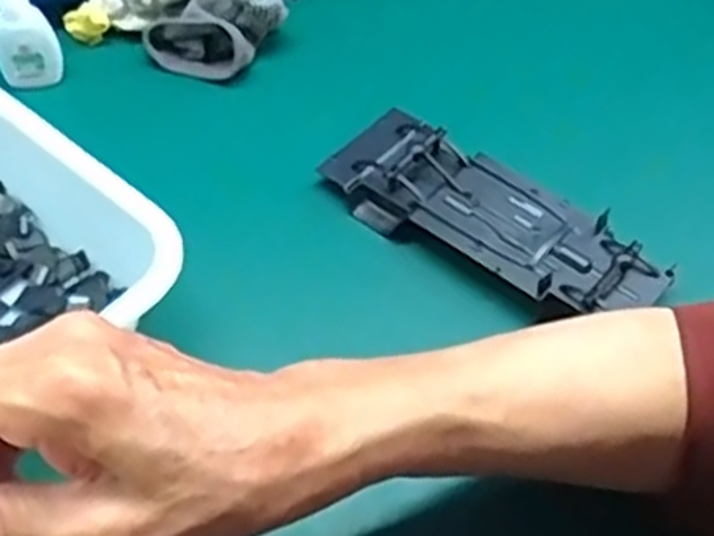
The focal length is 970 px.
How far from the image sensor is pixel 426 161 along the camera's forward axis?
21.21 inches

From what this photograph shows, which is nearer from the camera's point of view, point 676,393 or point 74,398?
point 74,398

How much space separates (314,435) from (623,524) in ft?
0.594

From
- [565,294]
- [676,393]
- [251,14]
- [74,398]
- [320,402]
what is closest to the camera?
[74,398]

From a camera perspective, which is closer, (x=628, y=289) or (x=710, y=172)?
(x=628, y=289)

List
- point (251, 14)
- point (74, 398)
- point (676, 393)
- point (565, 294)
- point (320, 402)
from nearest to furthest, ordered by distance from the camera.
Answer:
point (74, 398)
point (320, 402)
point (676, 393)
point (565, 294)
point (251, 14)

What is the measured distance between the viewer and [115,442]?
29.0 centimetres

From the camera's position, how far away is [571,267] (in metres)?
0.497

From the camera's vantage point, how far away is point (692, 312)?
0.397 meters

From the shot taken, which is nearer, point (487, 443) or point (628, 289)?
point (487, 443)

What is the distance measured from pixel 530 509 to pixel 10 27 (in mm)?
398

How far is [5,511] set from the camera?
0.995 ft

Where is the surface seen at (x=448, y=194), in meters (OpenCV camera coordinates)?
(0.050, -0.040, 0.528)

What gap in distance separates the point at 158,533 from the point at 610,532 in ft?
0.715

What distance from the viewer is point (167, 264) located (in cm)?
45.1

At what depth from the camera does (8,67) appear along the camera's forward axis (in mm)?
582

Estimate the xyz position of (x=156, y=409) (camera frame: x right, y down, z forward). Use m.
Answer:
(-0.061, 0.043, 0.298)

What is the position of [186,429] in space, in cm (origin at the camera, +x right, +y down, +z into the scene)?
(-5.2, 4.9, 30.0)

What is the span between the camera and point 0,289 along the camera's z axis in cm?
49.9

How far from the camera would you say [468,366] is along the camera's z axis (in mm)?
359

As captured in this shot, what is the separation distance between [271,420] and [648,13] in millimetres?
500

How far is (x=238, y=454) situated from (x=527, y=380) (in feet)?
0.377

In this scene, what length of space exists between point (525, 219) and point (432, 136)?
7.4cm
